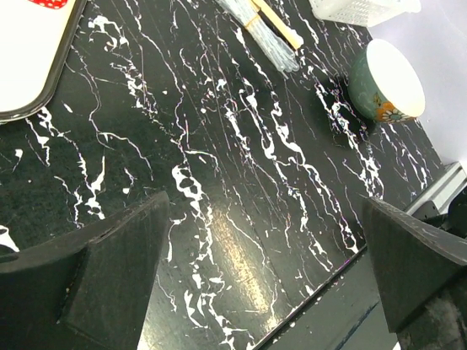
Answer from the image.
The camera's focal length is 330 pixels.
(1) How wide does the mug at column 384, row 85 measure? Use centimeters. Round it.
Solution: 14 cm
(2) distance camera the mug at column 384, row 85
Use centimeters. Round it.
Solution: 54 cm
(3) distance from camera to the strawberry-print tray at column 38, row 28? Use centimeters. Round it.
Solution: 31 cm
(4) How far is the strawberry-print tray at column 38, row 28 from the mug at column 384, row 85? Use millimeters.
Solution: 473 mm
